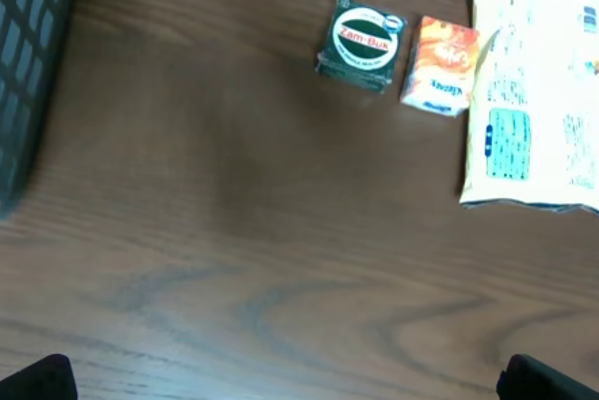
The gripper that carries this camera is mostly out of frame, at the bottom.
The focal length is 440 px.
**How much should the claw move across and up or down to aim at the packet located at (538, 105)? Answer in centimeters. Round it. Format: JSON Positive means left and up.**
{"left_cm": -21, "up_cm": 0}

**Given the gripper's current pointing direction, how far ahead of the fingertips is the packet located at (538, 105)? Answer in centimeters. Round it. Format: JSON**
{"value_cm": 30}

